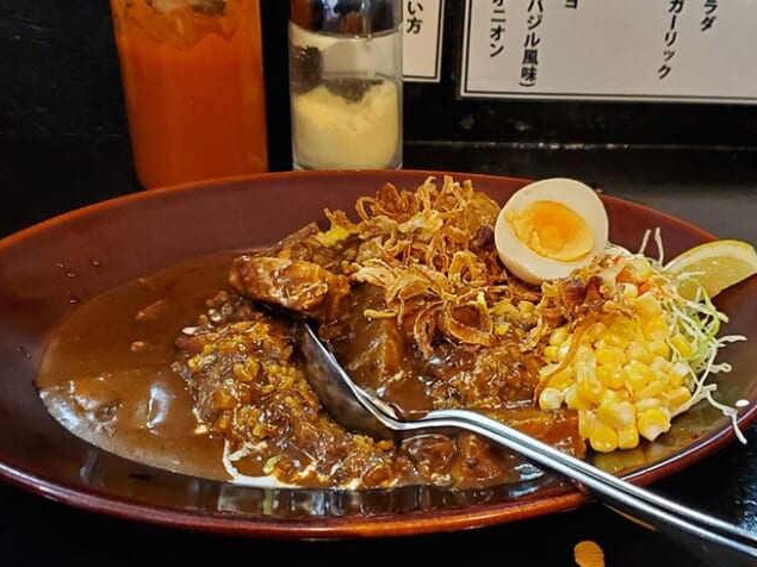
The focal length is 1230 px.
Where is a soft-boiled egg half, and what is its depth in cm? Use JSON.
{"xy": [551, 229], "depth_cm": 48.9}
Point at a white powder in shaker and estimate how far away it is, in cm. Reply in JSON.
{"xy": [346, 129], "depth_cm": 54.8}
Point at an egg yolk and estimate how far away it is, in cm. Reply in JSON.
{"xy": [553, 231], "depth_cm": 49.0}
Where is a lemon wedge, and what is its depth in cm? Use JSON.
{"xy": [713, 267], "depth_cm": 48.2}
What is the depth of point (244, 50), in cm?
53.6
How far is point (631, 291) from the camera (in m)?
0.459
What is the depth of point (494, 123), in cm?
64.0
